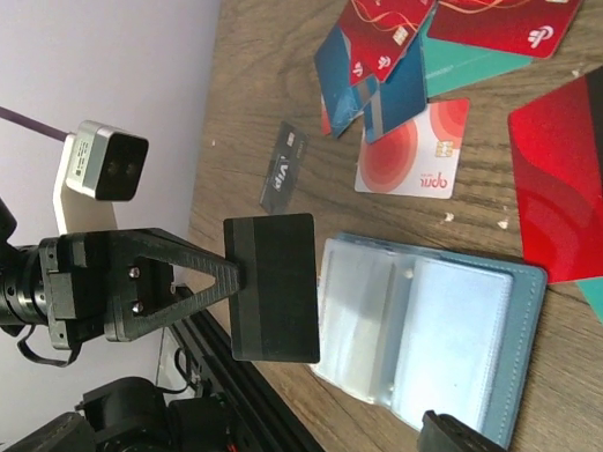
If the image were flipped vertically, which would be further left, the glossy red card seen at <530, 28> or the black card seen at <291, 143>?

the black card

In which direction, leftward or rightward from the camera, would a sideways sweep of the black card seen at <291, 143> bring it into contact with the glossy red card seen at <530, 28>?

rightward

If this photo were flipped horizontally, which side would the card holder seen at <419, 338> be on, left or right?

left

